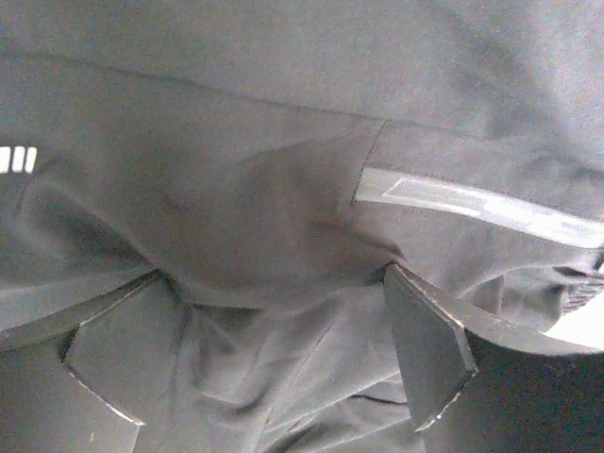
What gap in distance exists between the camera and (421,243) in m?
0.148

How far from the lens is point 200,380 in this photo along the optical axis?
0.501 feet

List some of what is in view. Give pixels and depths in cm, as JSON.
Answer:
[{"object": "grey reflective strip", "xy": [472, 203], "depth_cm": 14.3}]

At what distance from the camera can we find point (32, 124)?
0.096 meters

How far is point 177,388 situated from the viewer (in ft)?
0.501

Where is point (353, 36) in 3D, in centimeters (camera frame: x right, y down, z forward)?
(1.6, -5.3, 10.0)

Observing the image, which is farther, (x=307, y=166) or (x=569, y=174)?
(x=569, y=174)

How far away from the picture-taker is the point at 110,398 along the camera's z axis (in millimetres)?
94

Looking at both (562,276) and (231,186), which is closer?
(231,186)

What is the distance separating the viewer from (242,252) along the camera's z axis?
0.124 m

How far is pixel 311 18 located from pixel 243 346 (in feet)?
0.378

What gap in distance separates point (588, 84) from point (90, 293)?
0.182m

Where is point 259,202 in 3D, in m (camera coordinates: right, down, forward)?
(-0.012, -0.009, 0.120)

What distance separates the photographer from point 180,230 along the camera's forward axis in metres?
0.118

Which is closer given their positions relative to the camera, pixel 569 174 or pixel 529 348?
pixel 529 348

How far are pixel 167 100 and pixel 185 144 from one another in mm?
13

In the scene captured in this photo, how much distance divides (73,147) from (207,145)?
3.6 centimetres

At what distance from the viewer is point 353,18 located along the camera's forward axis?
0.321ft
